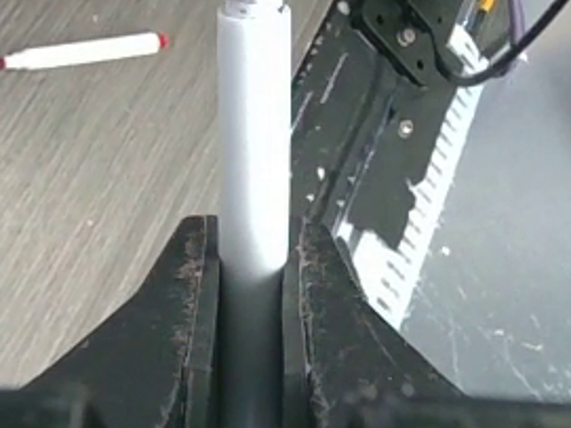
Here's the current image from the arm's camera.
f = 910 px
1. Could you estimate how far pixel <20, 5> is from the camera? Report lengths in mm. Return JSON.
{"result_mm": 379}
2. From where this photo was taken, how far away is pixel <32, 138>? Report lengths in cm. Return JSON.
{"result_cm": 38}
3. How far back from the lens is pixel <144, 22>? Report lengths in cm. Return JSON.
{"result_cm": 42}
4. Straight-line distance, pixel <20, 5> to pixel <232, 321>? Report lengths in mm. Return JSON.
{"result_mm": 316}
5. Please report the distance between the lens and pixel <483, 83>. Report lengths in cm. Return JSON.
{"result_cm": 60}
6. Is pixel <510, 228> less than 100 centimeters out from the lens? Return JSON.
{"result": true}
